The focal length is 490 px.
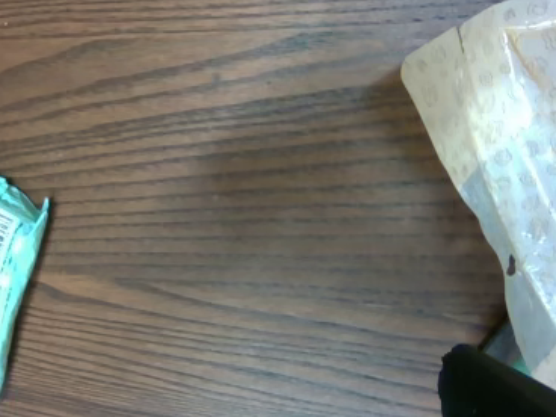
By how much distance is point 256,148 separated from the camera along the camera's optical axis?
22.2 centimetres

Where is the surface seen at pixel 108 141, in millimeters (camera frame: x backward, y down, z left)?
(-230, -33, 83)

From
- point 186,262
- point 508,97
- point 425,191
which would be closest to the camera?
point 508,97

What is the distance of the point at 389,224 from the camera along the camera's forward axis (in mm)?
220

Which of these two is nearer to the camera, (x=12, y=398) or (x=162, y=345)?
(x=162, y=345)

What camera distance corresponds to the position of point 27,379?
0.265 m

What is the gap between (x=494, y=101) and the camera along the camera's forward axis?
0.166 metres

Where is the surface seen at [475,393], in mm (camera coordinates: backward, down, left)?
(-92, 32, -34)

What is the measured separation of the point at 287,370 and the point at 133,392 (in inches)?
3.34

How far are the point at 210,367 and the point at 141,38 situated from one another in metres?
0.164

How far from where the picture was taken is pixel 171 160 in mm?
228

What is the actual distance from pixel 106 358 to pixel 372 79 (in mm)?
192

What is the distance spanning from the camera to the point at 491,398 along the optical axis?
8.8 centimetres

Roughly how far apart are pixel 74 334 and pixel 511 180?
0.712ft

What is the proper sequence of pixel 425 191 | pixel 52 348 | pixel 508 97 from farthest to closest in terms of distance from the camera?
pixel 52 348 > pixel 425 191 > pixel 508 97

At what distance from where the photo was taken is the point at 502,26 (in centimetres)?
16.2

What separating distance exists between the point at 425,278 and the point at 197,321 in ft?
0.353

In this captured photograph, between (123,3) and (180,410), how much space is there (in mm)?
205

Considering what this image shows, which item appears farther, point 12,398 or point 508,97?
point 12,398

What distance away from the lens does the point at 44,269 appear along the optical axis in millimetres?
249

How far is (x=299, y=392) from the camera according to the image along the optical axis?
0.242 m

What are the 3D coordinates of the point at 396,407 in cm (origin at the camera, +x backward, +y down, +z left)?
(-23.6, 9.0, -5.3)

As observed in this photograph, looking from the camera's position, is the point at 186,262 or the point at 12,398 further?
the point at 12,398
